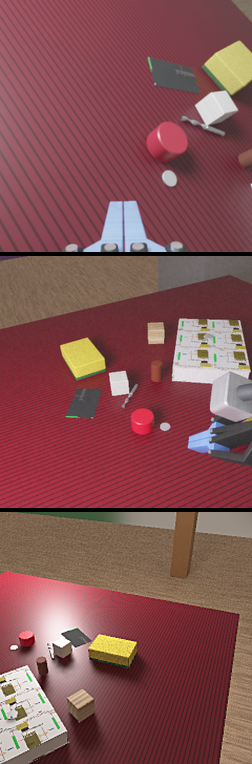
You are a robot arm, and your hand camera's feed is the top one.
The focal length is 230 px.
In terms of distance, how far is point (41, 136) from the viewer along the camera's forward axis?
214 mm

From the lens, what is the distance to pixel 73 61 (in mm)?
276

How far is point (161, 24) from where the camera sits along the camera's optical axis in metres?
0.41

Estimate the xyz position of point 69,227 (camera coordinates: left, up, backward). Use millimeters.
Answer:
(47, -85, -187)

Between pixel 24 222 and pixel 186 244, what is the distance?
6.12 inches

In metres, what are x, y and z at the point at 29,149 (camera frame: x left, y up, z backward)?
(0.087, -0.022, -0.203)

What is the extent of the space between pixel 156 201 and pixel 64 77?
6.66 inches

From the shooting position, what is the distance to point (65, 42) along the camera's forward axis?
0.933 feet

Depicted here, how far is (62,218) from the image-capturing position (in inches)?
7.43

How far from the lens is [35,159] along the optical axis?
202 millimetres

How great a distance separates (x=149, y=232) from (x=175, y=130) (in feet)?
0.36

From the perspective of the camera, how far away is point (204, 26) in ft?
1.57

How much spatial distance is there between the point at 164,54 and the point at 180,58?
0.111 feet

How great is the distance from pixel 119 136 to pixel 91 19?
7.42 inches

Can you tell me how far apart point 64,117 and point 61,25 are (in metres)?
0.14

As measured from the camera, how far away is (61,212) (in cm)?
19.0

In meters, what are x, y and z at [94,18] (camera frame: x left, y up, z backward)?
(0.046, 0.158, -0.333)

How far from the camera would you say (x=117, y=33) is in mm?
340
